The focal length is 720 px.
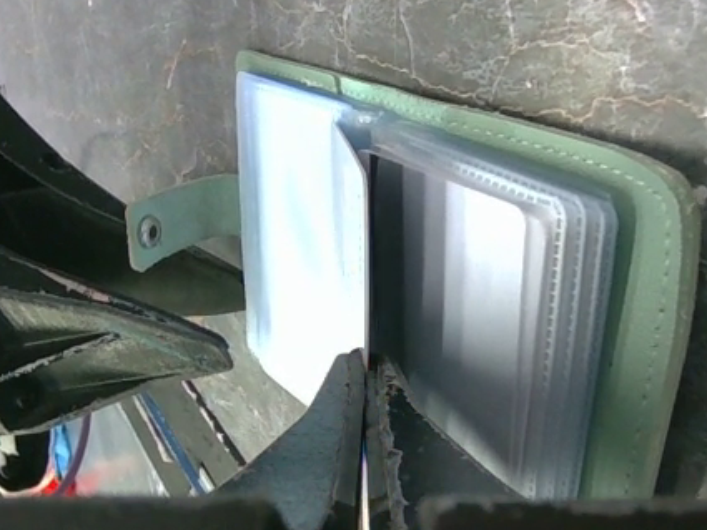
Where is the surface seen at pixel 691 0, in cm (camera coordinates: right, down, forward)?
(4.5, -3.6, 9.6)

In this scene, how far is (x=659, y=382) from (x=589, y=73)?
0.049 metres

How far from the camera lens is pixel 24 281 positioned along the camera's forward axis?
0.210 meters

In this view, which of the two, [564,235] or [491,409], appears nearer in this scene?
[564,235]

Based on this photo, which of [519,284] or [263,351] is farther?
[263,351]

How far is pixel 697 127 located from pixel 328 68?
101 mm

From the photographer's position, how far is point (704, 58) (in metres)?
0.096

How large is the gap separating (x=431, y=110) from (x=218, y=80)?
0.390ft

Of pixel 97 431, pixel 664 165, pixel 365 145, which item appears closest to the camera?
pixel 664 165

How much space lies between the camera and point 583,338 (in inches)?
4.53

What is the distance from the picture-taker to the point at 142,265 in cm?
21.7

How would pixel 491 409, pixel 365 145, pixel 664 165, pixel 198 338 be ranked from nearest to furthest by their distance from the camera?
pixel 664 165
pixel 491 409
pixel 365 145
pixel 198 338

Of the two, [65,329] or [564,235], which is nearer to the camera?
[564,235]

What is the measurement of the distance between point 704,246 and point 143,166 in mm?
287

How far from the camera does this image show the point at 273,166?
0.198 m

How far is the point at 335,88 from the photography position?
17.7cm

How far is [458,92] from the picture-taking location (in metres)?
0.140

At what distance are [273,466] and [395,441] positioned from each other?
0.017 meters

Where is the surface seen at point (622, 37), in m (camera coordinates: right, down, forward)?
(0.040, -0.034, 0.106)

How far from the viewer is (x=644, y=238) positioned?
10.5 cm

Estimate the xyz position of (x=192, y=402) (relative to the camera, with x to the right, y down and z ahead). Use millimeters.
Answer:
(-82, 70, 365)

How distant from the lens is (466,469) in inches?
3.37
